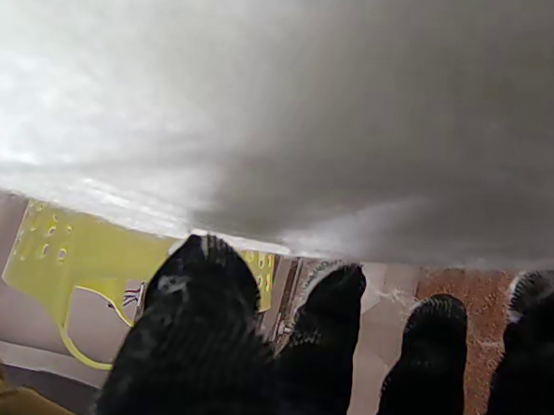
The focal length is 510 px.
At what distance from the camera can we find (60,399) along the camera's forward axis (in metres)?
0.80

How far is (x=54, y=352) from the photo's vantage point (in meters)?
0.83

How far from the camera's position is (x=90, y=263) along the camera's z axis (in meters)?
0.37

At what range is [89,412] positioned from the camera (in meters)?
0.76
